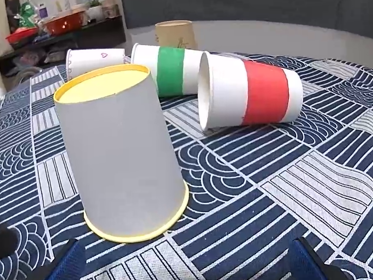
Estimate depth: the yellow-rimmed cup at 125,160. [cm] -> 12.1 cm.
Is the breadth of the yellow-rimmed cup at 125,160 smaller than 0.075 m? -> Yep.
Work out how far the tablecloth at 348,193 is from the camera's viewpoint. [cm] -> 15.7 cm.
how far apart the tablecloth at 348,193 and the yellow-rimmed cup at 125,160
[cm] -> 15.6 cm.
